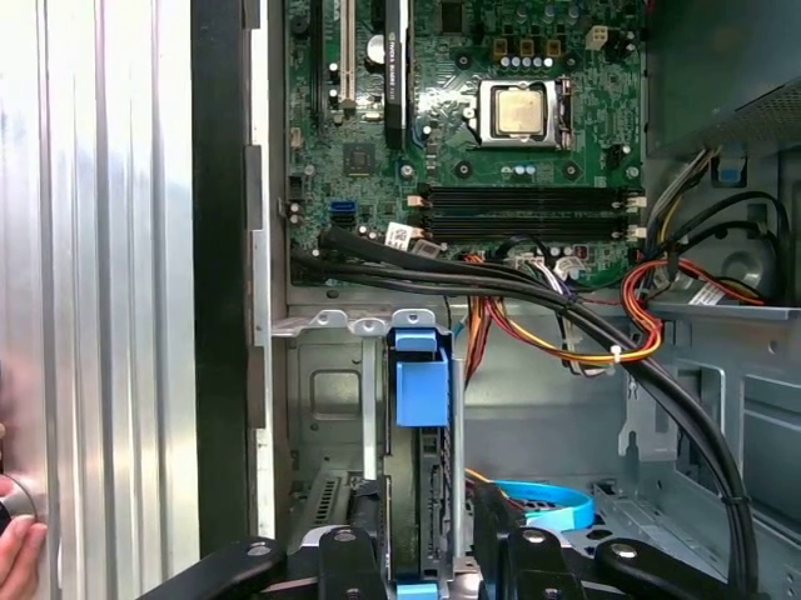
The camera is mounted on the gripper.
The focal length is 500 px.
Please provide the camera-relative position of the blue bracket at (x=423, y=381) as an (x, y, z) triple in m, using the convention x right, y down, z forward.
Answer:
(0.009, 0.031, 0.200)
